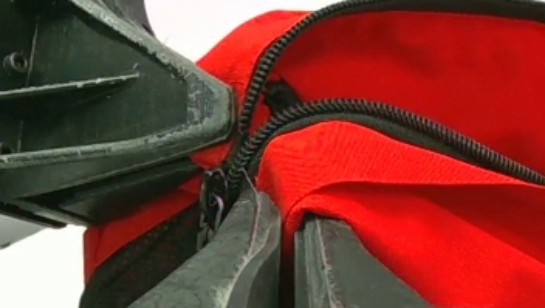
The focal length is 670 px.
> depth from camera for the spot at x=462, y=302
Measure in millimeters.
Approx. 124 mm.
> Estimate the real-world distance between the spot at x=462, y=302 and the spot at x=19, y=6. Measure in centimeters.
Approx. 16.6 cm.
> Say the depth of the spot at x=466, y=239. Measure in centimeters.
Approx. 13.7 cm.
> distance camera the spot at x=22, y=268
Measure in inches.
Approx. 25.3 in.
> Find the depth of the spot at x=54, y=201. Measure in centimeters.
Approx. 20.4 cm.
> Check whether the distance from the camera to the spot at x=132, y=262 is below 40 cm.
Yes.
